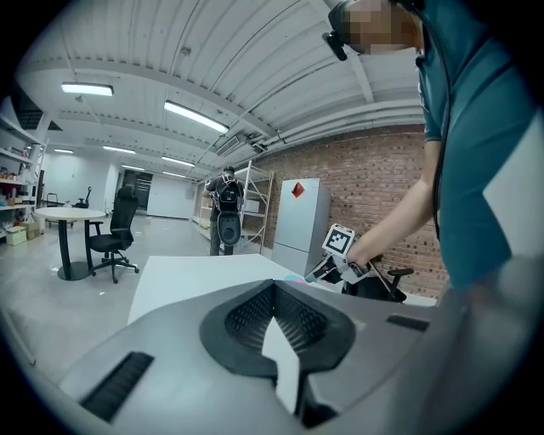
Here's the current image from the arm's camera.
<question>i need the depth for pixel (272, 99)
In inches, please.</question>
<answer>Somewhere near 64.9 in.</answer>
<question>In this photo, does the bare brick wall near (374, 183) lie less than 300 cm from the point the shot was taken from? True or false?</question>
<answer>True.</answer>
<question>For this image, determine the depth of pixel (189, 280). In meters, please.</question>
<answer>It's roughly 0.376 m from the lens.</answer>
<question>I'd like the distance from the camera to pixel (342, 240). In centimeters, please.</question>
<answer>It's roughly 30.0 cm from the lens.</answer>
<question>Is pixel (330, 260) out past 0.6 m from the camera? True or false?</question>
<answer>False.</answer>
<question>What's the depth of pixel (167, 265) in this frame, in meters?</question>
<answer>Approximately 0.424 m.</answer>
